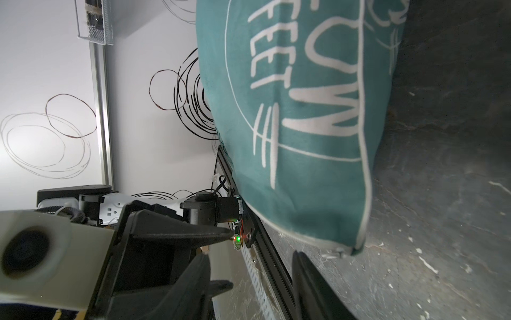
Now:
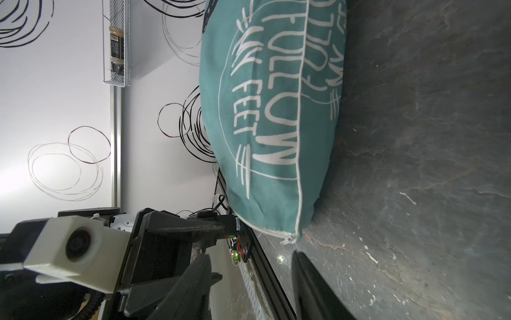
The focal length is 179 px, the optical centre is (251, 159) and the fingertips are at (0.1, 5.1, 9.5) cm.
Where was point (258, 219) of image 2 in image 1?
[289, 220]
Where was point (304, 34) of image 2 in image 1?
out of view
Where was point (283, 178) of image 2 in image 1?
[337, 157]
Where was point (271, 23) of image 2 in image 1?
out of view
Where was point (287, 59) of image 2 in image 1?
out of view
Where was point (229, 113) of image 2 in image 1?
[243, 57]
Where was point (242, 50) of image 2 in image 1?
out of view
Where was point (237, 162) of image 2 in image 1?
[256, 133]
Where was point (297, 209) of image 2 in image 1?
[361, 210]
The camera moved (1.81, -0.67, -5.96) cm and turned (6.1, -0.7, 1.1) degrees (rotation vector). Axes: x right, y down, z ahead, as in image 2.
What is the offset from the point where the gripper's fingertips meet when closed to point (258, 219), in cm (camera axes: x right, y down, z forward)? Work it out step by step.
Same point in image 1: (289, 220)
Lens distortion: small
Without the rotation = (289, 220) rotated by (-6.1, 0.7, -1.1) degrees = (294, 242)
Disparity in x = 294 - 258 = 36 px
Pixels from centre = 294 - 251 = 43 px
Depth = (focal length * move right - pixels from centre * move ahead) / disparity = (179 * 1.81 - 43 * (-5.96)) / 36 = (323.99 - (-256.28)) / 36 = 580.27 / 36 = 16.1 cm
Right of the camera ~ 0.7 cm
Down from the camera ~ 5.1 cm
Offset = (right, down, depth) - fingertips = (0.7, 5.1, 16.1) - (0.1, 5.1, 9.5) = (0.6, 0.0, 6.6) cm
Between the fingers? no
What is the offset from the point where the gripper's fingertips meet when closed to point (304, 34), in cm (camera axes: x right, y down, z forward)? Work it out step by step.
Same point in image 1: out of view, so can't triangulate
Depth by eye ~ 18.5 cm
Right of the camera ~ 5.6 cm
Down from the camera ~ -12.1 cm
Offset = (right, down, depth) - fingertips = (5.6, -12.1, 18.5) - (0.1, 5.1, 9.5) = (5.5, -17.2, 9.0) cm
Between the fingers? no
